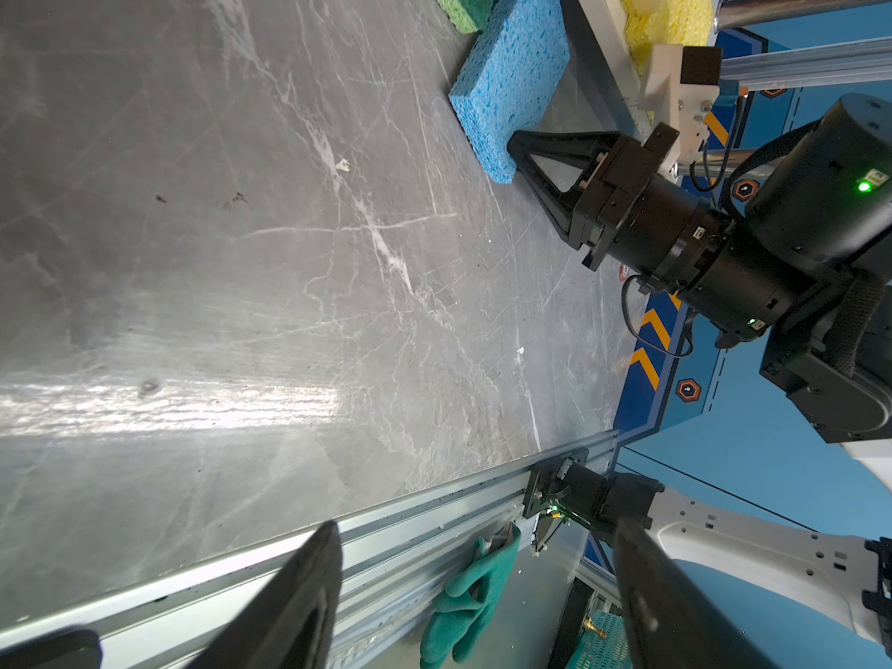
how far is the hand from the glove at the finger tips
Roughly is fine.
~32 cm

